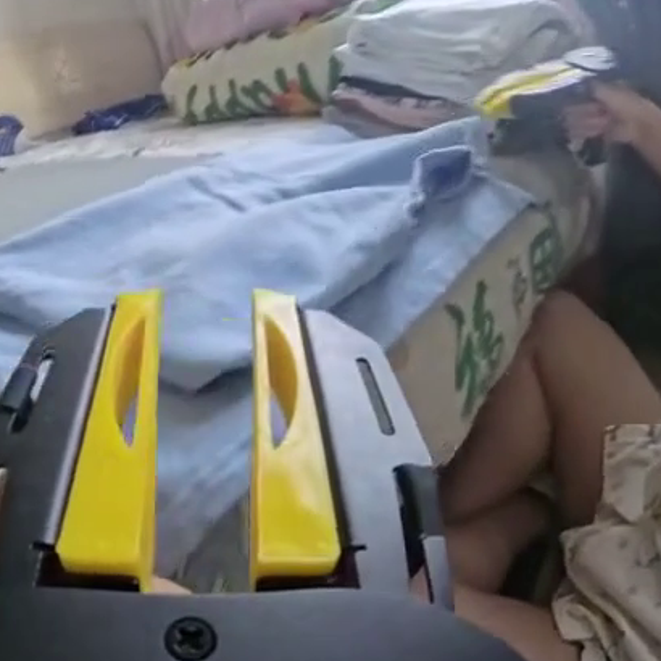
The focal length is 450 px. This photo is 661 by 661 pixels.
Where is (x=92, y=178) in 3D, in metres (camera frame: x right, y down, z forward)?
(-0.419, -0.274, 0.702)

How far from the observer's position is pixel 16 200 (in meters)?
0.642

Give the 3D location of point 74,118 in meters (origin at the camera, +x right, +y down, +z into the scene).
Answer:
(-1.290, -1.110, 1.920)

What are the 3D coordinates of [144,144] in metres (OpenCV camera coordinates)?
(-0.484, -0.501, 1.071)

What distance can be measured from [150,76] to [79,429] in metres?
2.755

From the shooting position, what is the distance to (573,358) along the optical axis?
18.76 inches

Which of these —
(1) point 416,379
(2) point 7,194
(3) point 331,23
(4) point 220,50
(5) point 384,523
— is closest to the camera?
(5) point 384,523

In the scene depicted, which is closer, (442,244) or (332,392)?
(332,392)

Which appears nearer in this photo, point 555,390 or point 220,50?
point 555,390

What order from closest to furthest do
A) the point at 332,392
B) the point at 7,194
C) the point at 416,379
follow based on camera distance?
the point at 332,392 → the point at 416,379 → the point at 7,194

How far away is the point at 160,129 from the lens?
1364 mm

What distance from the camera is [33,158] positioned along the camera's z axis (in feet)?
4.282

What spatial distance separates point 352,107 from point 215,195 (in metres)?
0.541

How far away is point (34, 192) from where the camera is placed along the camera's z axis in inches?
26.80

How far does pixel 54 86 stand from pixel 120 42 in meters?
0.501

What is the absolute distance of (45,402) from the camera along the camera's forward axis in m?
0.075

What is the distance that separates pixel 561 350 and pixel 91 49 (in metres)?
2.576

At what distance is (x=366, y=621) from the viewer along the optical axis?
0.054m

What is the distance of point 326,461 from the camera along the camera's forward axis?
82mm

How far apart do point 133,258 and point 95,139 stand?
151.7cm

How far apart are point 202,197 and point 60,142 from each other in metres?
1.714

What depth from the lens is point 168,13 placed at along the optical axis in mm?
1826

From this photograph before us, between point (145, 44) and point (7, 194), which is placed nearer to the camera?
point (7, 194)
